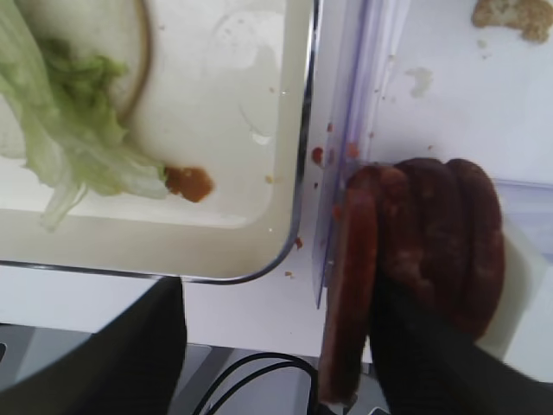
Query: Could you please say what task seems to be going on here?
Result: The gripper seems to be picking up or placing food, perhaps to assemble a meal.
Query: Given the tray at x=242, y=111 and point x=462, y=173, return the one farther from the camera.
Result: the tray at x=242, y=111
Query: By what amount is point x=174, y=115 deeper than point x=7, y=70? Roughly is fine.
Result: roughly 49 millimeters
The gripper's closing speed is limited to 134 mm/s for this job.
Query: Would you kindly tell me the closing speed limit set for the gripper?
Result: 134 mm/s
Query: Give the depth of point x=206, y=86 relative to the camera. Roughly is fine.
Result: roughly 152 millimeters
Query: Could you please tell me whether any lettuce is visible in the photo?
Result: Yes, there is some lettuce in view.
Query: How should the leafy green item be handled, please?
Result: Gently, to avoid tearing it.
